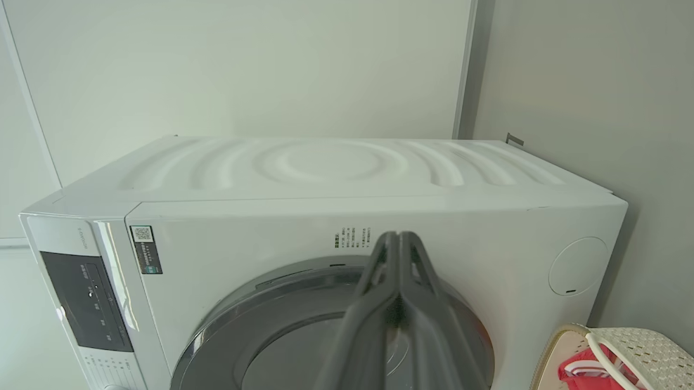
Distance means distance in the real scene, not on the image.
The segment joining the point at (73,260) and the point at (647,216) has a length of 72.4 cm.
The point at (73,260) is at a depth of 41.3 cm.
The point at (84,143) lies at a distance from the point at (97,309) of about 65.6 cm.
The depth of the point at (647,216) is 42.5 cm.
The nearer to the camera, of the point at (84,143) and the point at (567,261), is the point at (567,261).
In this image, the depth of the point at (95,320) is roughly 43.8 cm.
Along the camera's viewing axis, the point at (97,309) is 43.4 cm out.
